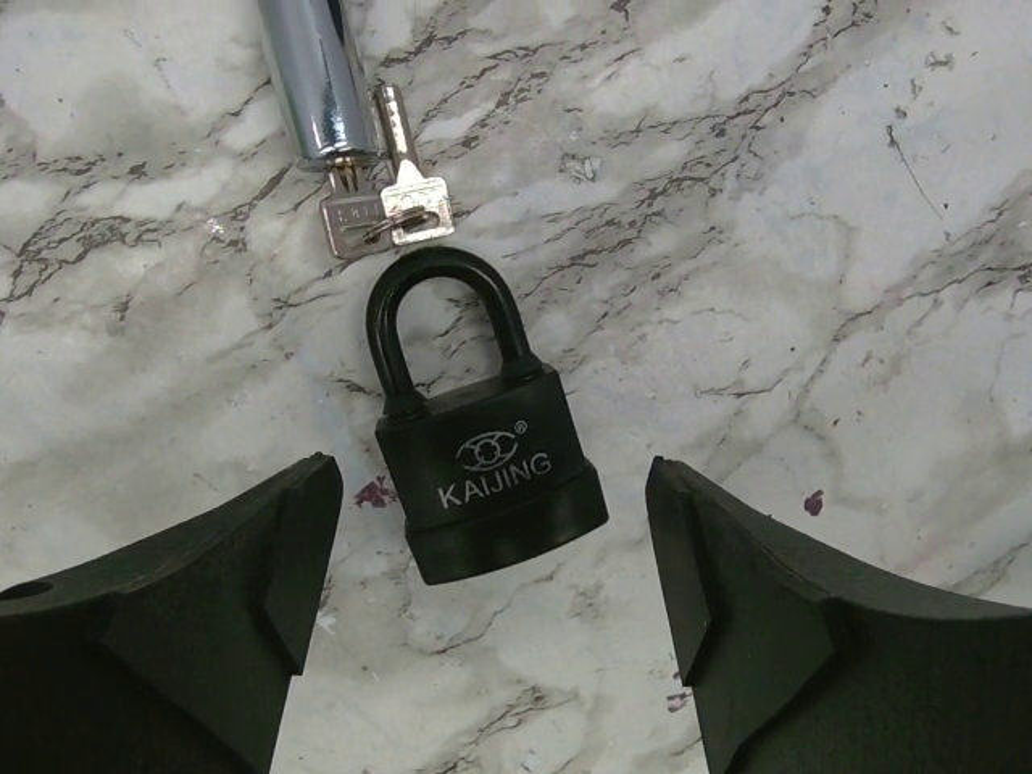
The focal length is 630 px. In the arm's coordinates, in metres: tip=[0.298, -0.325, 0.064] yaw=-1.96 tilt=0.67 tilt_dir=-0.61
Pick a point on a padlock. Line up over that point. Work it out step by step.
Padlock: at (495, 482)
Where the gripper would land: (482, 448)
Error right in the picture ≈ 0.004 m
Error up in the picture ≈ -0.009 m
Picture right, in the arm's axes = (cos(yaw), sin(yaw)) = (cos(-1.96), sin(-1.96)) = (-0.379, -0.925)
Picture up, in the arm's axes = (-sin(yaw), cos(yaw)) = (0.925, -0.379)
Move = error right × picture right + error up × picture up = 0.004 × (-0.379, -0.925) + (-0.009) × (0.925, -0.379) = (-0.010, 0.000) m
New position = tip + move = (0.298, -0.325) + (-0.010, 0.000) = (0.288, -0.325) m
Distance to move = √((-0.010)² + 0.000²) = 0.010 m
Lined up before the move (within 0.02 m)? 0.010 < 0.02, so yes
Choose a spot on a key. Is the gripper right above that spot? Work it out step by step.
Key: at (413, 194)
Where the gripper would land: (482, 448)
Error right in the picture ≈ -0.016 m
Error up in the picture ≈ 0.067 m
Picture right, in the arm's axes = (cos(yaw), sin(yaw)) = (cos(-1.96), sin(-1.96)) = (-0.379, -0.925)
Picture up, in the arm's axes = (-sin(yaw), cos(yaw)) = (0.925, -0.379)
Move = error right × picture right + error up × picture up = -0.016 × (-0.379, -0.925) + 0.067 × (0.925, -0.379) = (0.068, -0.011) m
New position = tip + move = (0.298, -0.325) + (0.068, -0.011) = (0.366, -0.336) m
Distance to move = √(0.068² + (-0.011)²) = 0.069 m
Lined up (within 0.02 m)? 0.069 ≥ 0.02, so no
